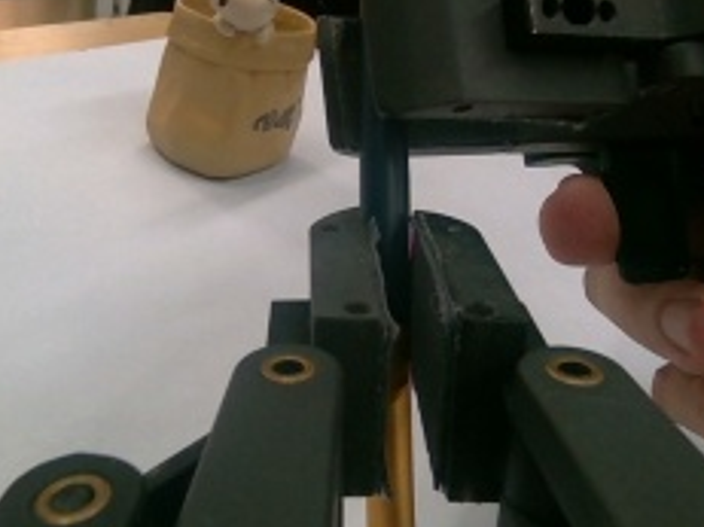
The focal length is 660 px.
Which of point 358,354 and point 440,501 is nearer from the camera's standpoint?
point 358,354

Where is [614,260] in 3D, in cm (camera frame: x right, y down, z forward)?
(5.7, -0.1, 14.6)

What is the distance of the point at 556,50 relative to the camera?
0.102 m

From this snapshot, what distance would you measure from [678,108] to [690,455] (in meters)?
0.077

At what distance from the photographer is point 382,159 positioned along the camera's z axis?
0.348 feet

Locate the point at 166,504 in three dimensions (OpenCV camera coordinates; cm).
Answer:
(-1.9, 2.5, 6.8)

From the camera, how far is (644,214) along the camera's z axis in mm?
142

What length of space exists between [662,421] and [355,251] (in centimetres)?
4.5

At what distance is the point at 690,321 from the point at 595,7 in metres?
0.079

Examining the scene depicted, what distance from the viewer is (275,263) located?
0.294 metres

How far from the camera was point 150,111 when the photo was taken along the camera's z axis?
1.109 ft

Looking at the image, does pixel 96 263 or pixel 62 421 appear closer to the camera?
pixel 62 421

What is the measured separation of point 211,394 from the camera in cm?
22.1

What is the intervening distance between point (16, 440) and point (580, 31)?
7.07 inches

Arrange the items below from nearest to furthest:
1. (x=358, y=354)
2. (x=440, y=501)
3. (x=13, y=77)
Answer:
(x=358, y=354), (x=440, y=501), (x=13, y=77)

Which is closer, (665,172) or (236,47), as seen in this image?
(665,172)

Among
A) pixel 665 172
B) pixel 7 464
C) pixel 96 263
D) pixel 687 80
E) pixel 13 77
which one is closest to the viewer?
pixel 687 80

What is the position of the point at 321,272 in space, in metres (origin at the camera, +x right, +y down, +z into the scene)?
(-0.004, 0.001, 0.090)

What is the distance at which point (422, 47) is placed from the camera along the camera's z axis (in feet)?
0.323

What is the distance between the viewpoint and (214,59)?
0.311 meters

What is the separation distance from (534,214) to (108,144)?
24.6cm

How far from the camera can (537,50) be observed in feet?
0.332

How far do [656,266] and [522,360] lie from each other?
0.081 m
